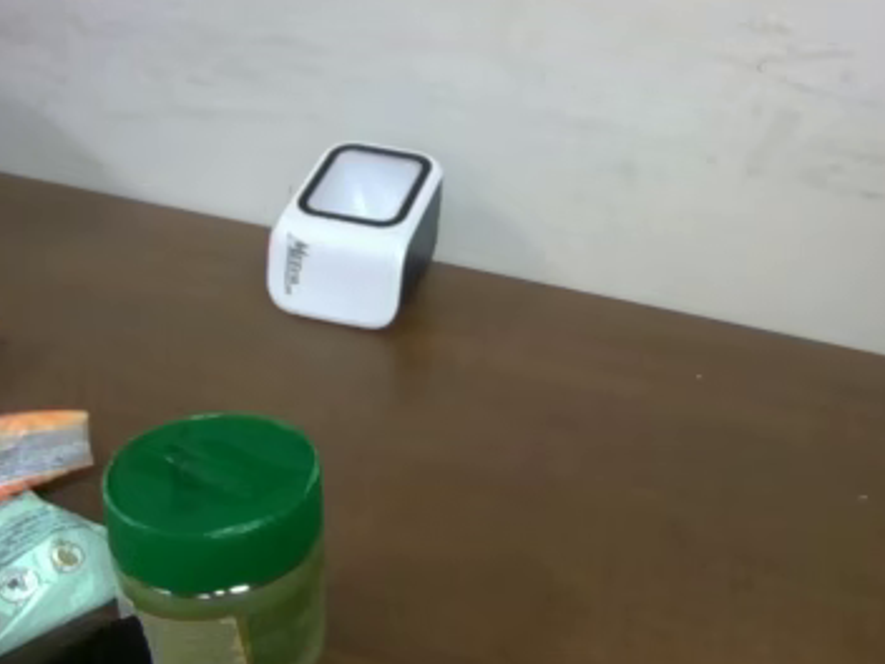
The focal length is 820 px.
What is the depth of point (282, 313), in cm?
54.9
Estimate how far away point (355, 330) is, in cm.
54.1
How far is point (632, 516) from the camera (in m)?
0.41
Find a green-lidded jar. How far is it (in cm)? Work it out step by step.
Location: (212, 479)
Edge pixels: (115, 567), (319, 562)
Size in the image = √((319 - 115)² + (567 - 562)²) = 204 px
Actual size ≈ 6.0 cm
Depth = focal length · actual size / size in the image = 820 · 6.0 / 204 = 24.1 cm
